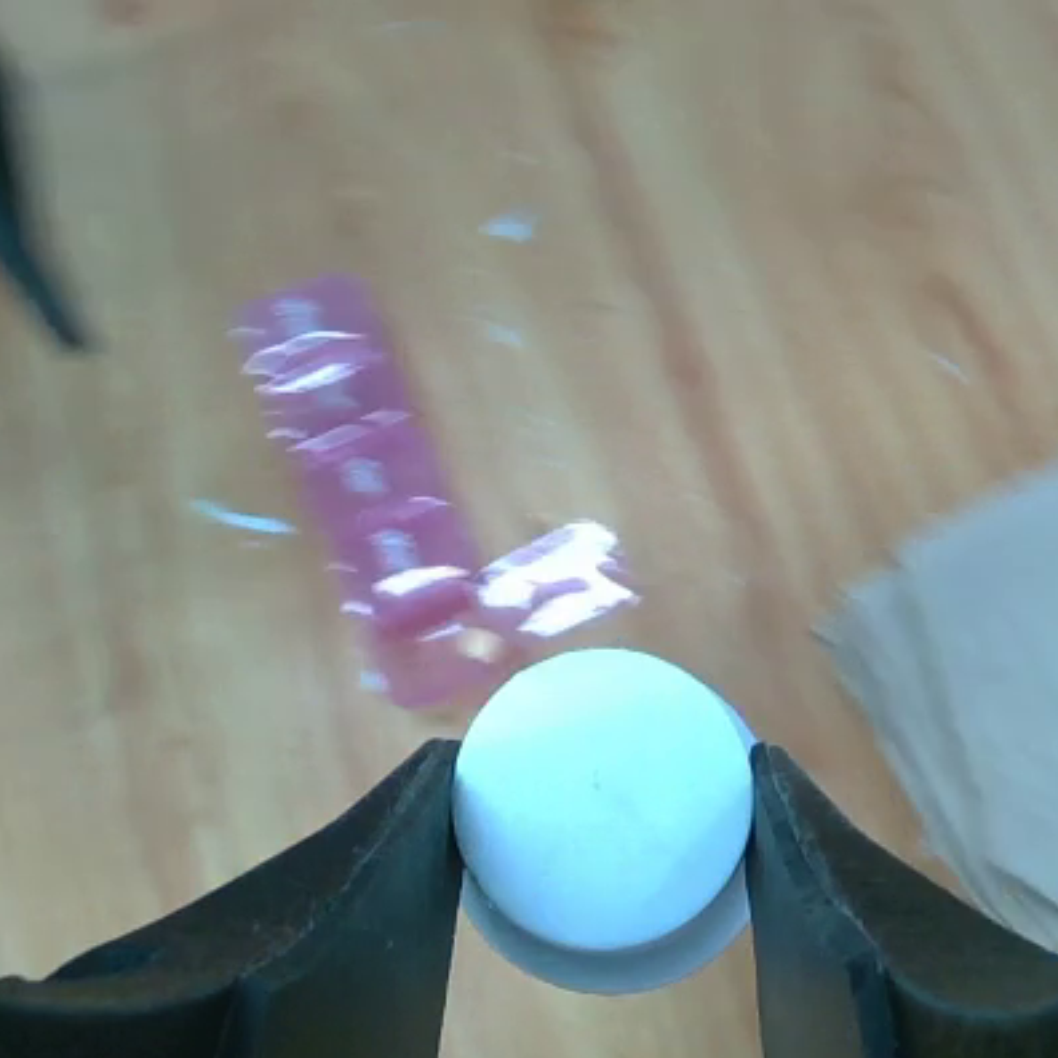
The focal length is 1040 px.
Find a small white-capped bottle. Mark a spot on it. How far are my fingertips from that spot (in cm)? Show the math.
Where the fingertips would meet: pixel (606, 771), depth ~ 14.9 cm
Small white-capped bottle: pixel (602, 797), depth ~ 13.1 cm
Forward = object depth - fingertip depth = 13.1 - 14.9 = -1.8 cm
Right of the fingertips ~ 0.0 cm
Down from the fingertips ~ 0.1 cm
Total distance = sqrt(forward**2 + right**2 + down**2) = sqrt((-1.8)**2 + 0.0**2 + 0.1**2) = 1.8 cm
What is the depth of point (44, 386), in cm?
35.2
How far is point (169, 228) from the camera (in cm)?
36.5
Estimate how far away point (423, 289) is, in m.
0.360
